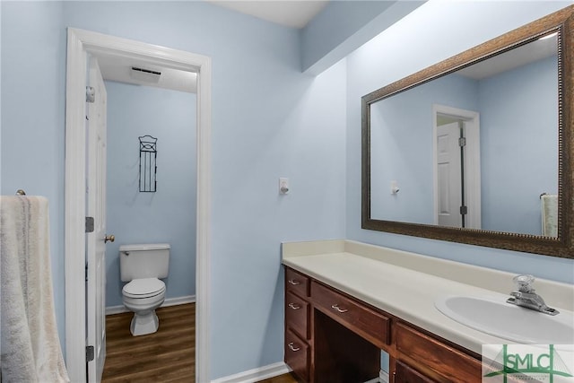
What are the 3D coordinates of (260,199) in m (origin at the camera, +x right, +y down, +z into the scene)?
(-0.18, 0.05, 2.07)

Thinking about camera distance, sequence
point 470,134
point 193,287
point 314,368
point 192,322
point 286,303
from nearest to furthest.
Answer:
point 470,134 → point 314,368 → point 286,303 → point 192,322 → point 193,287

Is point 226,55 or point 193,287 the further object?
point 193,287

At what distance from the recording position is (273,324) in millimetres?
2115

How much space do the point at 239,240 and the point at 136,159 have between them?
6.37ft

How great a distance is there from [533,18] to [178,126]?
3.14 m

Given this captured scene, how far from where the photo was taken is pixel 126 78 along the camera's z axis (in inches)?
121

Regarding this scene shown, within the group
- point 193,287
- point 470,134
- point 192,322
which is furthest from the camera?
point 193,287

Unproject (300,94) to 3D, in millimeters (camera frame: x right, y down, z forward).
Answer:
(101, -705, 2211)

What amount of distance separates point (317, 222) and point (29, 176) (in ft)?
5.49

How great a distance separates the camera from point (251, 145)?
6.68 ft

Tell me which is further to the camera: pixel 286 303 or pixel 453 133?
pixel 286 303

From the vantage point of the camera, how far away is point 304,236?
7.30 feet

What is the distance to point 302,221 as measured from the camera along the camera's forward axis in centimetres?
222

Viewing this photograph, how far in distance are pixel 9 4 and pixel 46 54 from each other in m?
0.45

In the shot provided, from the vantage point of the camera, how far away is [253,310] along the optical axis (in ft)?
6.72

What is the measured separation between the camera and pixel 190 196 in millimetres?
3512

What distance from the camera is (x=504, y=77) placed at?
1364 mm

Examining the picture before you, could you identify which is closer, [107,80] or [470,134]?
[470,134]

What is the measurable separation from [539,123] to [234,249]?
66.8 inches

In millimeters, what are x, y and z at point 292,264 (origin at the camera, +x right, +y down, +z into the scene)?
(38, 473, 1978)

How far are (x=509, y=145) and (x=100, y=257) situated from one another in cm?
240

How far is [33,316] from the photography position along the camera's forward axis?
2.46 feet
